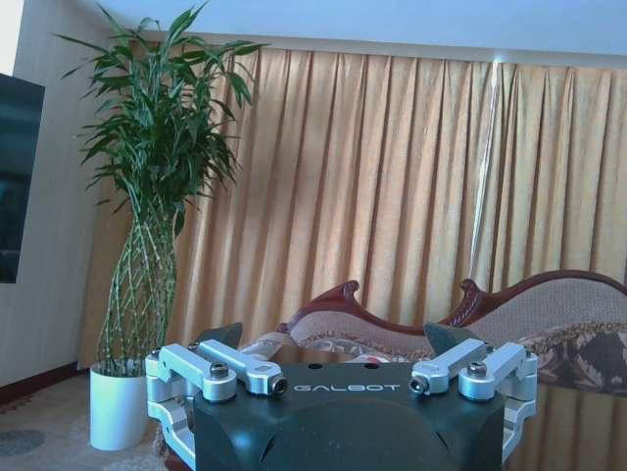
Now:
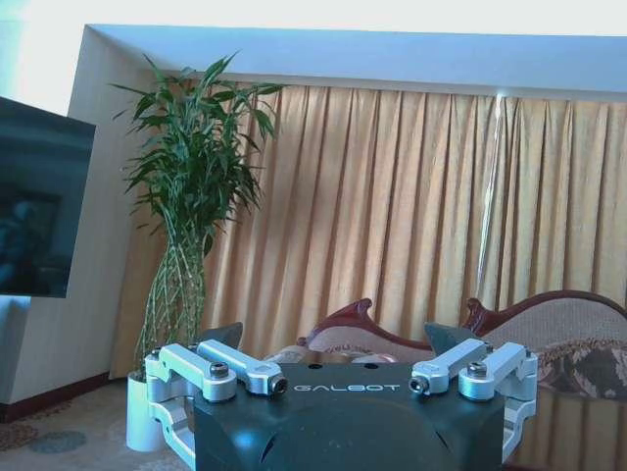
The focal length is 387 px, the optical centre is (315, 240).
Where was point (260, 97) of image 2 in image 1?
[236, 59]
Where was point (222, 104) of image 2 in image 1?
[193, 67]
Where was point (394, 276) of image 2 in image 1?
[382, 256]
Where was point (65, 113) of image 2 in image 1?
[10, 72]
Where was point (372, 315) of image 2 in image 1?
[359, 298]
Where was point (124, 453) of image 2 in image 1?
[87, 453]
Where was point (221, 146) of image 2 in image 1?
[192, 113]
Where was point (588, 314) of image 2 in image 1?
[590, 295]
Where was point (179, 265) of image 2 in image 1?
[146, 246]
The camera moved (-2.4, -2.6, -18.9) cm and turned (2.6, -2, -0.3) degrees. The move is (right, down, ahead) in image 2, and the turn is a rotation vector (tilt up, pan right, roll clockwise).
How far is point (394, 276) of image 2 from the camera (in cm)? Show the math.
Same point in image 1: (382, 256)
Lens distortion: small
With the camera's turn undone = (382, 256) rotated by (-2.6, 2, 0.3) degrees = (396, 274)
Disparity in x = 396 - 394 = 2 px, too small to triangulate
Depth ≈ 257.7 cm
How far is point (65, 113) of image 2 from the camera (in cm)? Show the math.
Same point in image 1: (10, 72)
Lens distortion: small
With the camera's turn undone = (10, 72) rotated by (-2.6, 2, 0.3) degrees = (37, 95)
Disparity in x = 37 - 65 = -28 px
Pixels from centre = 37 - 315 = -278 px
Depth = (focal length · move right - pixels from centre · move ahead) / disparity = (387 · (-2.4) - (-278) · (-18.9)) / (-28) = (-928.8 - 5254.2) / (-28) = -6183 / (-28) = 220.8 cm
